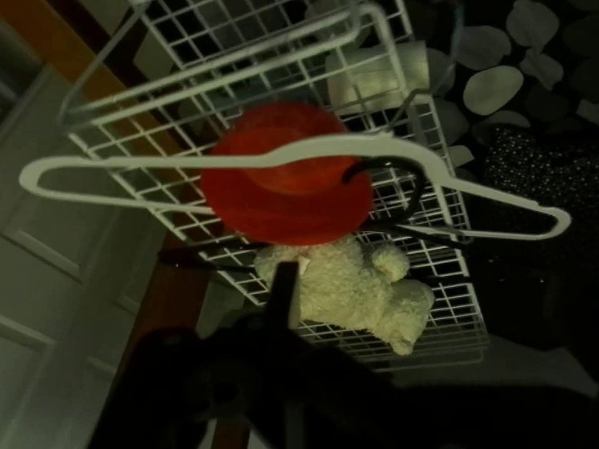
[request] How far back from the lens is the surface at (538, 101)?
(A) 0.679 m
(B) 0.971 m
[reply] A
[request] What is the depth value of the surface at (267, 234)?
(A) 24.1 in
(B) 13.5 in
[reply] B
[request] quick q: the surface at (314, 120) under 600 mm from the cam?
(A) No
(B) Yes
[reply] B
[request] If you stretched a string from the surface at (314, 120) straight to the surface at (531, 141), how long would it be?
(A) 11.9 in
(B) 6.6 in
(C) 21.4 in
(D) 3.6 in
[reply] C
